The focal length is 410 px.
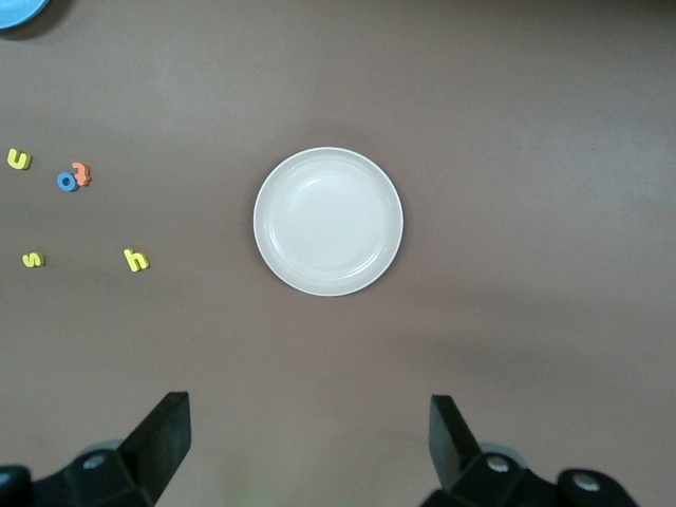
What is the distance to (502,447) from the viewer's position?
0.622m

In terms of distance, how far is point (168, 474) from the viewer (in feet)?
0.423

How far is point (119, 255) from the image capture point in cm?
58.6

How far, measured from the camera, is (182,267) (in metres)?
0.587

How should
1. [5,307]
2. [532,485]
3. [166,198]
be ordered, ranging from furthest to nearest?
[5,307]
[166,198]
[532,485]

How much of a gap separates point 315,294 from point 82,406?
0.418 metres

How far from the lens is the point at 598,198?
1.804ft

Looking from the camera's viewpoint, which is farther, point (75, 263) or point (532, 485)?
point (75, 263)

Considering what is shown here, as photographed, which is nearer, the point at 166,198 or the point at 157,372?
the point at 166,198

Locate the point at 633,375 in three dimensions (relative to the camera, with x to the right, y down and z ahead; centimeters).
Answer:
(43.0, 17.7, 59.5)

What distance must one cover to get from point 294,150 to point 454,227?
0.797 feet

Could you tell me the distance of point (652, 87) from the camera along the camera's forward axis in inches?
20.53

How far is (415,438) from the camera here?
2.051ft

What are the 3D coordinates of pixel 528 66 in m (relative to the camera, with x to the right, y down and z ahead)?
(0.242, -0.243, 0.521)

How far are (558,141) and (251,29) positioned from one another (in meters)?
0.426

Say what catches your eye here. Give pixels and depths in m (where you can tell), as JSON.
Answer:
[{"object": "blue plate", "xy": [21, 12]}, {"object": "beige plate", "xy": [329, 221], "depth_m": 0.561}]

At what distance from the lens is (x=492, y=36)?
0.516m

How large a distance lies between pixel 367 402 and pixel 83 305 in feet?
1.467
